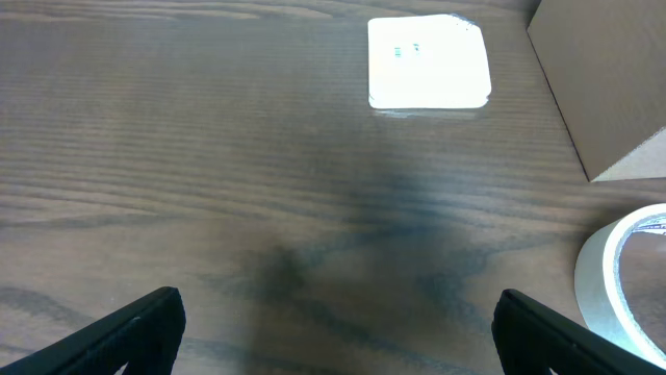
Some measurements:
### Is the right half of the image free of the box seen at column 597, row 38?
no

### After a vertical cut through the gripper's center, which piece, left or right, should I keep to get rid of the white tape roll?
left

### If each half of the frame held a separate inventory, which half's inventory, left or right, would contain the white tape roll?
right

